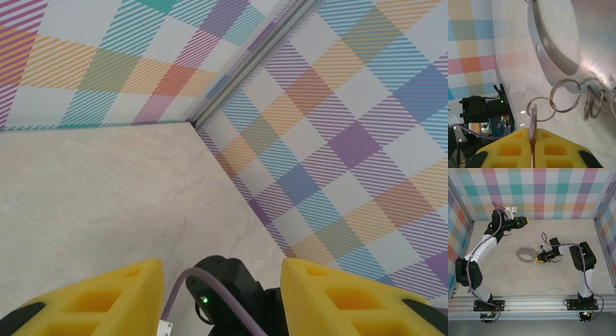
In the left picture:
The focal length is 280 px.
depth of the green light at x=204, y=300	0.31 metres
the plaid wall at x=350, y=140 distance to camera	0.67 metres
lens-to-spot at pixel x=380, y=205 distance	0.66 metres
